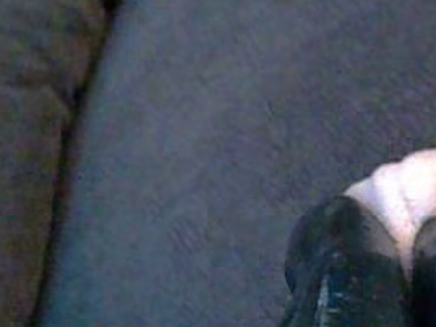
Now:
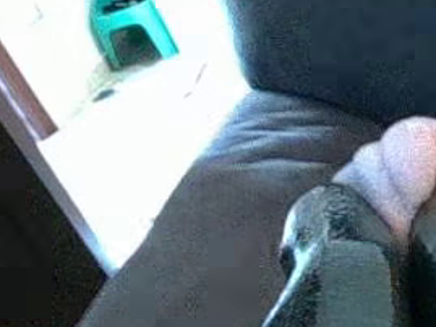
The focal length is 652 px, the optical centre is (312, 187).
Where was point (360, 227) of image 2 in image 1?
on the gripper
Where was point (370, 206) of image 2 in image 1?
on the gripper
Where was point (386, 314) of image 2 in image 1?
on the gripper
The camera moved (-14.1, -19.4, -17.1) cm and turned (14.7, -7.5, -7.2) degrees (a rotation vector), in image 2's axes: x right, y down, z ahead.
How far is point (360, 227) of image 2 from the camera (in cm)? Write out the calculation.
In image 1: it moves with the camera, so can't triangulate
Depth ≈ 8.2 cm
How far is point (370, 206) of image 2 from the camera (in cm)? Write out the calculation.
In image 1: it moves with the camera, so can't triangulate
Depth ≈ 9.2 cm
